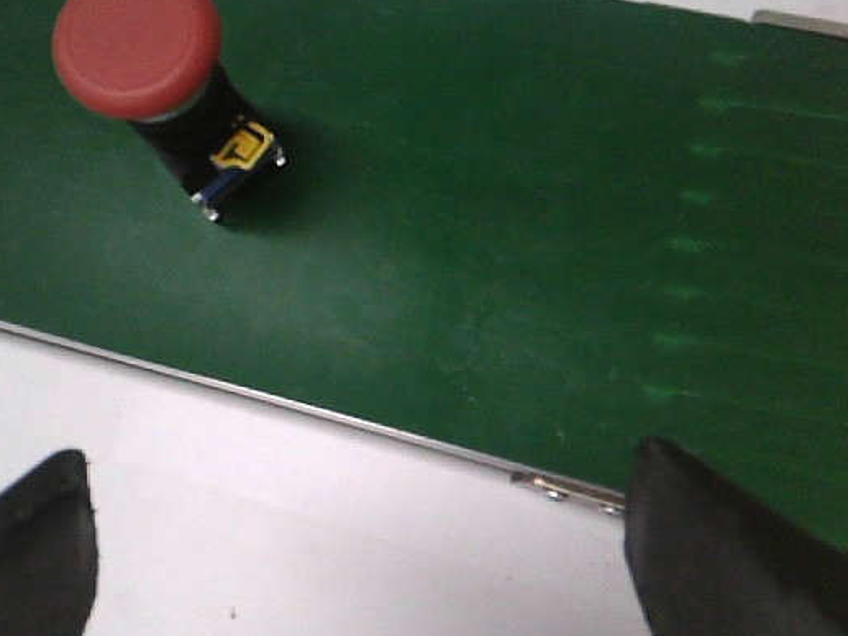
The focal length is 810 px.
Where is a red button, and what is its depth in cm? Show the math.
Pixel: (138, 30)
Endpoints: (53, 40), (218, 40)
Apparent size = 218 - 53 = 165 px
Actual size ~ 3.5 cm
Distance = focal length * actual size / apparent size = 810 * 3.5 / 165 = 17.2 cm
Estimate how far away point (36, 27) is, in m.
0.27
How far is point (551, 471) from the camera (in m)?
0.22
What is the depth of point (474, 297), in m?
0.24
